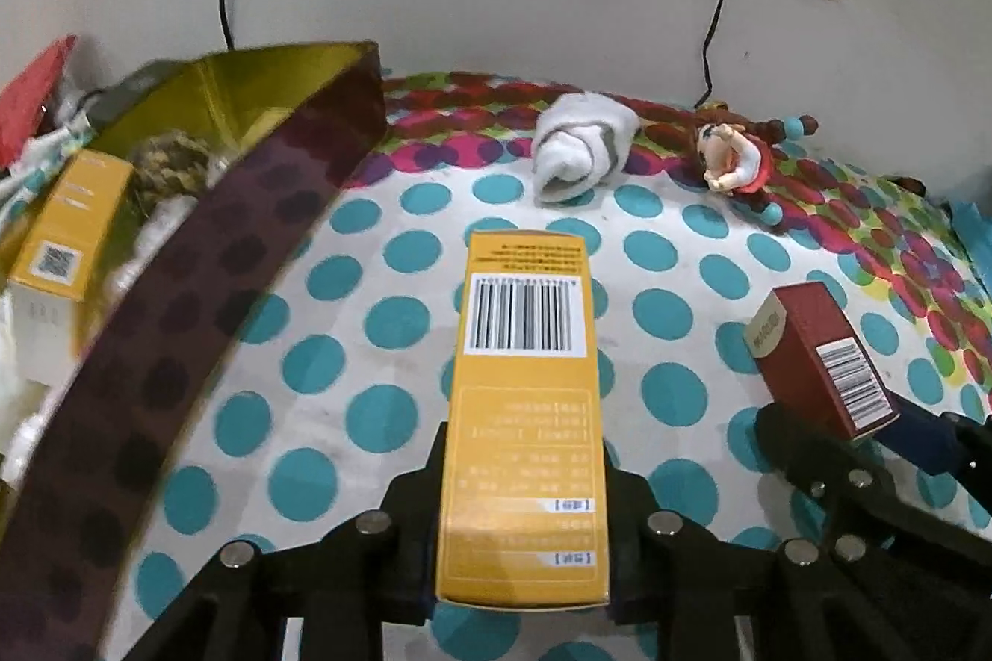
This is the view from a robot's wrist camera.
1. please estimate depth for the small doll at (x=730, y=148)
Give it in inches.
7.4 in
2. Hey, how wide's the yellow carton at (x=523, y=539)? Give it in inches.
1.1 in
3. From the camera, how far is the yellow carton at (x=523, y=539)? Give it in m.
0.070 m
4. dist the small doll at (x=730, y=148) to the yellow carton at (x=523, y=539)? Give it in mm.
191 mm
